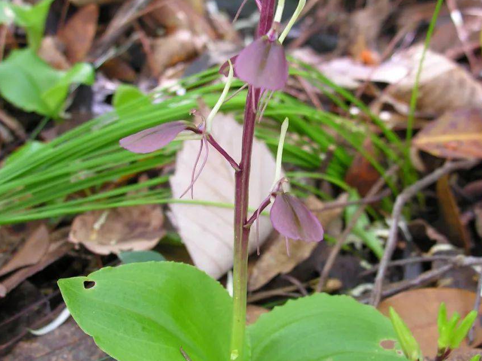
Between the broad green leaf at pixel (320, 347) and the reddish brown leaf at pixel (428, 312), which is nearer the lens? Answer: the broad green leaf
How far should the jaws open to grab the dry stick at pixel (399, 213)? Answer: around 4 millimetres
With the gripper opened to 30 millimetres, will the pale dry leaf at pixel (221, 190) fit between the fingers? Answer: no
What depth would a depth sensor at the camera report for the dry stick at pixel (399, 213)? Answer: around 392 millimetres
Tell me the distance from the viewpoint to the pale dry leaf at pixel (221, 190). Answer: around 380 millimetres
